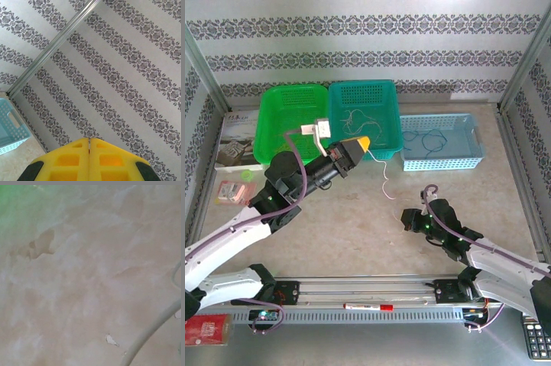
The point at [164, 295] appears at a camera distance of 160 millimeters.
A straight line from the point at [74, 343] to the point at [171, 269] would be 90 millimeters long.
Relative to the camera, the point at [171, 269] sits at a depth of 161 millimeters.
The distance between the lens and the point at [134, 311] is 172 millimeters.
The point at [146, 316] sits 165 millimeters from the camera.
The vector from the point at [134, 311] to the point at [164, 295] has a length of 23 millimeters.
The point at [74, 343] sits 201 millimeters from the camera.
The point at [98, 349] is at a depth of 185 millimeters.
